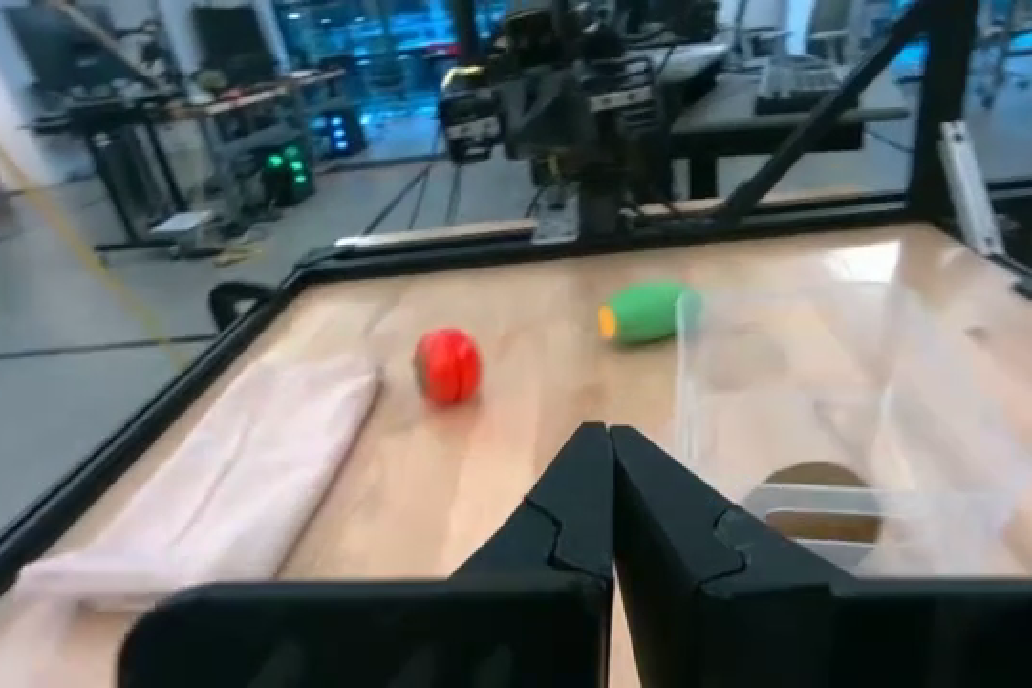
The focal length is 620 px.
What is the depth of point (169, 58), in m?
3.822
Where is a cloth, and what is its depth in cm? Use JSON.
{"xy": [211, 524], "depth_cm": 36.2}
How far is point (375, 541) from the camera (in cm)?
34.9
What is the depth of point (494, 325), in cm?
57.8
